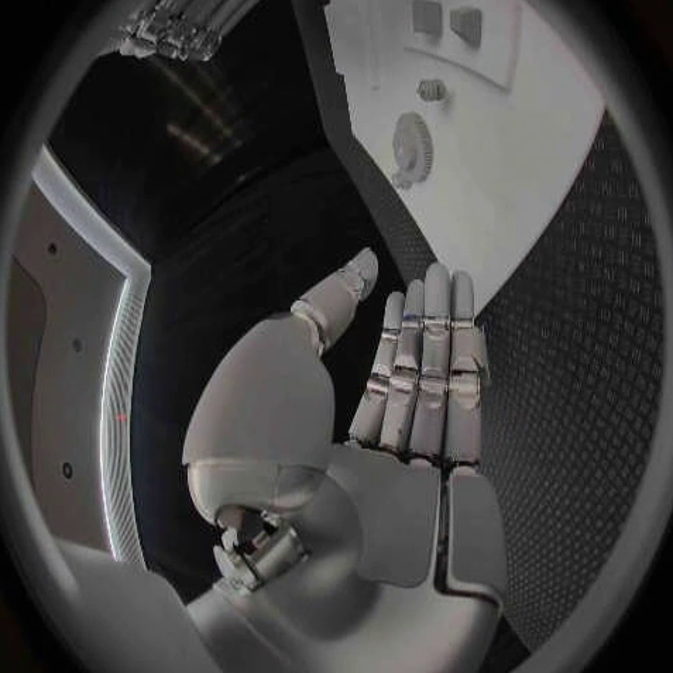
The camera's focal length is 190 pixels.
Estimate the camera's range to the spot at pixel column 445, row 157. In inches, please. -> Estimated at 5in.
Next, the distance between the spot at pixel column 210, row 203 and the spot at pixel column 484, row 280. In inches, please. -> Best guess: 75in.
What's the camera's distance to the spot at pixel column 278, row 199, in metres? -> 1.24m from the camera.
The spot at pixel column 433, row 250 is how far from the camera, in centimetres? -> About 21cm from the camera.
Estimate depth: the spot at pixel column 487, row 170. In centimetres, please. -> Close to 9cm.
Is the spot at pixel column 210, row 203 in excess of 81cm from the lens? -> yes
